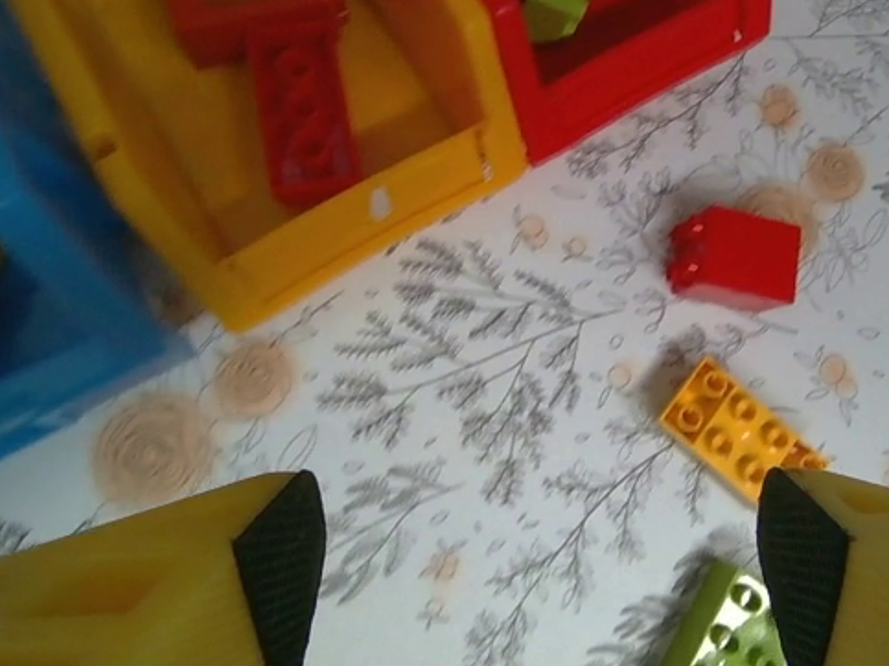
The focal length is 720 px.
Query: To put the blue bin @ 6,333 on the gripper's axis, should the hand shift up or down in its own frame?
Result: For pointing at the blue bin @ 6,333, the required vertical shift in the end effector's frame is down.
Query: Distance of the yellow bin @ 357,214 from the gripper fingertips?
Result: Roughly 6.5 inches.
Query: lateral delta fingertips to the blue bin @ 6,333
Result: 7.3 inches to the left or so.
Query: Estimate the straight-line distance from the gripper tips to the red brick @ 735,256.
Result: Close to 7.7 inches.
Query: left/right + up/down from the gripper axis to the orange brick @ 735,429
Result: The in-plane displacement from the gripper axis to the orange brick @ 735,429 amounts to 3.0 inches to the right and 4.3 inches down.
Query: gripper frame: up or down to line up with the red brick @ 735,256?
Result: In gripper coordinates, the vertical direction toward the red brick @ 735,256 is down.
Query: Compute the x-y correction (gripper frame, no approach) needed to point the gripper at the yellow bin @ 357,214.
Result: The sideways and vertical offset from the gripper's axis to the yellow bin @ 357,214 is 2.3 inches to the left and 1.0 inches down.
